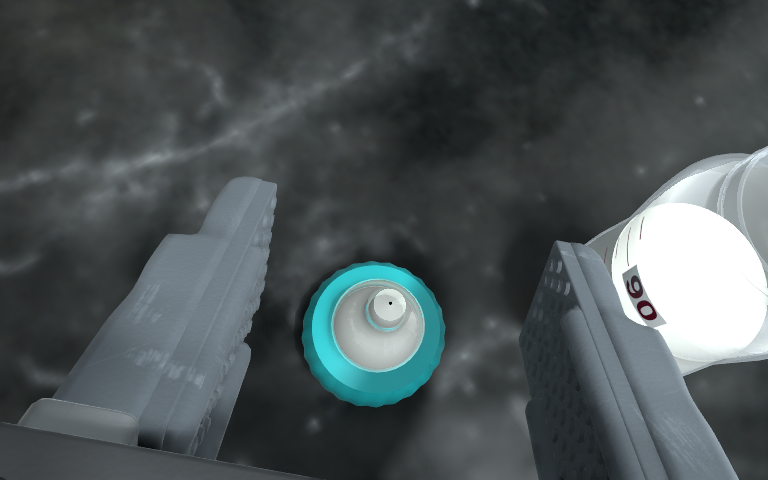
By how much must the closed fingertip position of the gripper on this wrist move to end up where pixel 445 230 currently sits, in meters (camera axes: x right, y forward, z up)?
(0.016, 0.069, 0.009)

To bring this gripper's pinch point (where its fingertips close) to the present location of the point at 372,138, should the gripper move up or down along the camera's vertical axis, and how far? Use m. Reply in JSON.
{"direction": "up", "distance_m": 0.040}

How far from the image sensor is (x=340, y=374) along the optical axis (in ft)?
0.622

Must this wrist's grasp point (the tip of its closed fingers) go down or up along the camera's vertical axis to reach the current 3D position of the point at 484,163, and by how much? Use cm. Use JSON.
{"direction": "up", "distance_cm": 3.2}

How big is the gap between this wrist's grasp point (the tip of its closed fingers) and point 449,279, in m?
0.066

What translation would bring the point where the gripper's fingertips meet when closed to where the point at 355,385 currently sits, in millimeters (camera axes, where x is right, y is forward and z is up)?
(-13, 36, -35)

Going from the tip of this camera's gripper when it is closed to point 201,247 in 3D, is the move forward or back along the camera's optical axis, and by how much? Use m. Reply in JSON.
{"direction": "back", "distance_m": 0.039}

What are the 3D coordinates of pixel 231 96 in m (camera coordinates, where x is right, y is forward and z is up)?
(-0.051, 0.228, 0.048)

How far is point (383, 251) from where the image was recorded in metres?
0.218

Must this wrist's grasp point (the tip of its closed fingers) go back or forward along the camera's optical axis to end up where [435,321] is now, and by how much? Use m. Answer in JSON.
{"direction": "forward", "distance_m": 0.044}

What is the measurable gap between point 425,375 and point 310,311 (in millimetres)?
38

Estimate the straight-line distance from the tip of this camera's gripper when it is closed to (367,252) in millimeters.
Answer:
64

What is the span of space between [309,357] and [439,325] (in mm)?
39

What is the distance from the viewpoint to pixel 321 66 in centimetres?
23.6

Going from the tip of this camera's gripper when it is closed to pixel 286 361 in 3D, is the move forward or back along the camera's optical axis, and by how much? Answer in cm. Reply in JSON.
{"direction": "forward", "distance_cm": 5.0}

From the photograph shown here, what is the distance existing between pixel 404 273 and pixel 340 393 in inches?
1.55

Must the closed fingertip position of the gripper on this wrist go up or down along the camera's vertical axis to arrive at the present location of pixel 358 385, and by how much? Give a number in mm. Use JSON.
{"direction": "down", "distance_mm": 35}

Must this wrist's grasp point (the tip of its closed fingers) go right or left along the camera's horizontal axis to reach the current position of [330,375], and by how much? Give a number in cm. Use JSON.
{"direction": "left", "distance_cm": 2.0}

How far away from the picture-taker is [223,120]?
22.5cm

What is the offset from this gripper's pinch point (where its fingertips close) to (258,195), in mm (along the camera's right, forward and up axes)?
(-30, -16, 15)
